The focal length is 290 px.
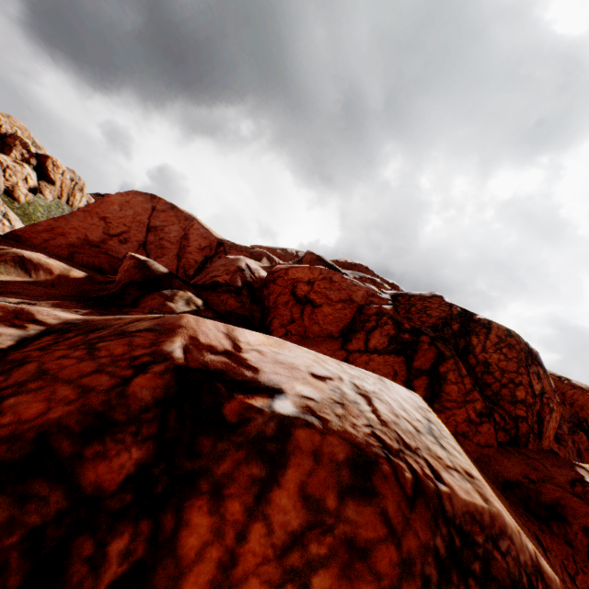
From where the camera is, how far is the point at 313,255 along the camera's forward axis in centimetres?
2772

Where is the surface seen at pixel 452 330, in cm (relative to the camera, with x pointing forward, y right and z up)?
(1494, 801, -184)

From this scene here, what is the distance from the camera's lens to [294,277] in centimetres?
1554

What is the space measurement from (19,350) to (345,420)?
17.8 ft

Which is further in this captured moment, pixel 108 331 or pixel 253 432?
pixel 108 331

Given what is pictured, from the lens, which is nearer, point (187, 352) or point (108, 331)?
point (187, 352)

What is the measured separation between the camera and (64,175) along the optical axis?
50.4m

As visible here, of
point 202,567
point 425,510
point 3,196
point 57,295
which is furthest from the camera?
point 3,196

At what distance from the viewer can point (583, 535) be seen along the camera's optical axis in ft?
32.6

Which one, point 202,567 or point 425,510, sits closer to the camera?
point 202,567

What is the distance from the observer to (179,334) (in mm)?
4969

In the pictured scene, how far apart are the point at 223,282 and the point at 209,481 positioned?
1487 cm

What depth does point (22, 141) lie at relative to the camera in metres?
45.5

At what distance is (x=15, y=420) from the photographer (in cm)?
336

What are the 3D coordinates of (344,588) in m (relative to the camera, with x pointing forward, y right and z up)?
(3.07, 0.52, -3.07)

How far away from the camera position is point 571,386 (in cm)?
2233

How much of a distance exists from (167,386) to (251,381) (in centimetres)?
120

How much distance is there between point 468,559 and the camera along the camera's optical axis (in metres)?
3.78

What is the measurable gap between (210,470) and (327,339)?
10.8 m

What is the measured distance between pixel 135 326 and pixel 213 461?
297cm

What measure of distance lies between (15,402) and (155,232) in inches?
1026

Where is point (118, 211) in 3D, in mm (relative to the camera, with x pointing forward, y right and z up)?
(26938, -16120, 7618)

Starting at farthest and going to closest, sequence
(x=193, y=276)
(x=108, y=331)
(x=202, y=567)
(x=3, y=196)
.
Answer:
1. (x=3, y=196)
2. (x=193, y=276)
3. (x=108, y=331)
4. (x=202, y=567)
